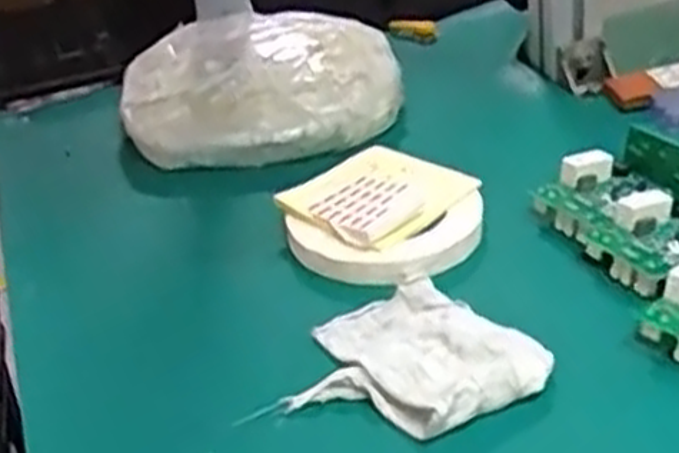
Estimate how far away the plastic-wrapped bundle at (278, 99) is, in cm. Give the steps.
Edge pixels: (120, 116), (400, 65)
True size ~ 21.0 cm
Size in the image = sqrt((400 - 120)**2 + (116 - 65)**2) = 285 px
Focal length ~ 1050 px
Distance = focal length * true size / size in the image = 1050 * 21.0 / 285 = 77.4 cm
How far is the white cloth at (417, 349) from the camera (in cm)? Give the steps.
Edge pixels: (312, 331), (548, 382)
True size ~ 11.9 cm
Size in the image = sqrt((548 - 312)**2 + (382 - 331)**2) = 241 px
Distance = focal length * true size / size in the image = 1050 * 11.9 / 241 = 51.8 cm
